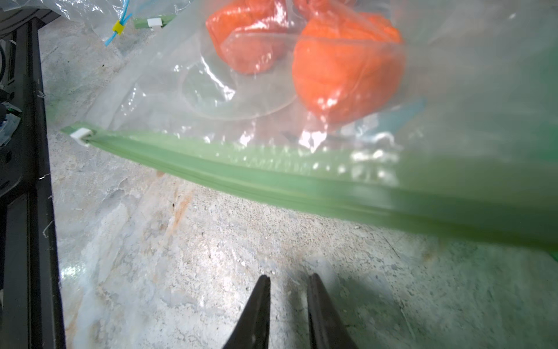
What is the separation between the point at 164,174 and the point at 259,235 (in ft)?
0.320

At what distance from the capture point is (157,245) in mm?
140

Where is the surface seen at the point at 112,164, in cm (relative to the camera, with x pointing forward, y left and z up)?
(17.7, 15.5, 0.7)

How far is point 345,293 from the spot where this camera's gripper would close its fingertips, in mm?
35

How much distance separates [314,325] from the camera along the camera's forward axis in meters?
0.075

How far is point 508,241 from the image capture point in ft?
0.328

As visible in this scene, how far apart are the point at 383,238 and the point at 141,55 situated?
293 mm

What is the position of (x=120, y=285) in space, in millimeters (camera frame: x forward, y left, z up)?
(134, 112, -72)

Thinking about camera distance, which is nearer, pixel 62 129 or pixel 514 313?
pixel 514 313

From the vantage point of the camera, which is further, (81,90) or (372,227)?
(81,90)

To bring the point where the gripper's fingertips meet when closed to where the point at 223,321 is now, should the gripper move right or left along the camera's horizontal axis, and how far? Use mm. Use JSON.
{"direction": "left", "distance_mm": 36}

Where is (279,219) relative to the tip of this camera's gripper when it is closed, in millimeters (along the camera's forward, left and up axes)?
(34, 4, 22)

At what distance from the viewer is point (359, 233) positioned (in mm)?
116

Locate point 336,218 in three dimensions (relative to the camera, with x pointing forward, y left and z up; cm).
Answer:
(12.2, -3.2, -2.7)

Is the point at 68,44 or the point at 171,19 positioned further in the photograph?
the point at 68,44

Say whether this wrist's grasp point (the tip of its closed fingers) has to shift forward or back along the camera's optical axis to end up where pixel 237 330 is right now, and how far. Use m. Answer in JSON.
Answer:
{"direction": "back", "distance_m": 0.033}

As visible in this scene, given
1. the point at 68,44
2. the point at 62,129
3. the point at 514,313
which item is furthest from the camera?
the point at 68,44

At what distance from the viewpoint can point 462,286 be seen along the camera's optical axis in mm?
98

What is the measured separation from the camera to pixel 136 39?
0.836ft

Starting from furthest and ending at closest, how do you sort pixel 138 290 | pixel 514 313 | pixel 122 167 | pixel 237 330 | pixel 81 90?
pixel 81 90
pixel 122 167
pixel 138 290
pixel 514 313
pixel 237 330

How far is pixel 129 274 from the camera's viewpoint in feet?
0.444

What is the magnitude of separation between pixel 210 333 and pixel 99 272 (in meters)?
0.096

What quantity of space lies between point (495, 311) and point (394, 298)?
0.044m

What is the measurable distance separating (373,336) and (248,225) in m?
0.087

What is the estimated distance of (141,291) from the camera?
12.9cm

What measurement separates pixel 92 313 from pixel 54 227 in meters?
0.083

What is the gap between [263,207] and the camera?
5.28 inches
